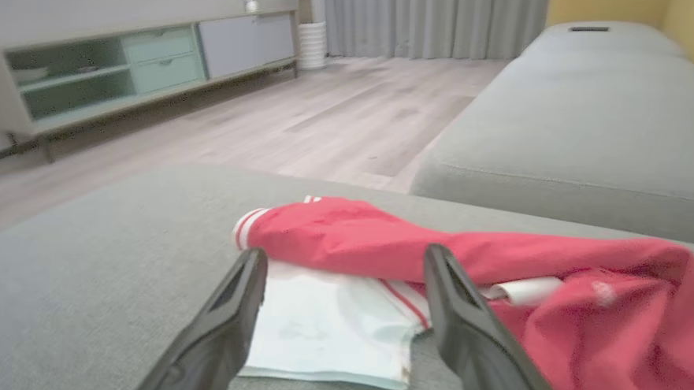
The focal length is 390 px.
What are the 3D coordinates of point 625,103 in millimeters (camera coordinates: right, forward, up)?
(499, 710, 163)

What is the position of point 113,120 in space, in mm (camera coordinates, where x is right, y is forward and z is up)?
(-1442, 2395, 460)

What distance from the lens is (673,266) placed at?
16.1 cm

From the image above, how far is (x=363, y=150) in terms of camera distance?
1633 millimetres

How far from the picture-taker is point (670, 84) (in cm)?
82.7

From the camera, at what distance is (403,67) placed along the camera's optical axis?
334.2 centimetres

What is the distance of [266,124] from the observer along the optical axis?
2.08m

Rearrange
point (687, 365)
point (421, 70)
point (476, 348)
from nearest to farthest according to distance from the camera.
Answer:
point (476, 348)
point (687, 365)
point (421, 70)

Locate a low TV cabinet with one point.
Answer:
(111,71)

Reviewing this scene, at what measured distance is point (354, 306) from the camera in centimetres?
22.8

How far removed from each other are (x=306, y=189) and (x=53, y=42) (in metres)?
1.90

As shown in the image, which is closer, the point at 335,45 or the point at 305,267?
the point at 305,267

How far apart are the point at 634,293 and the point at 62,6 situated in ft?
8.61

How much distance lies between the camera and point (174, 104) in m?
2.64

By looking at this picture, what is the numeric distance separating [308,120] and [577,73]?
4.509ft

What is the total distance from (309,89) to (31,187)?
1.77 meters

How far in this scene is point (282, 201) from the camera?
422 mm

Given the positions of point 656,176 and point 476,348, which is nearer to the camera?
point 476,348
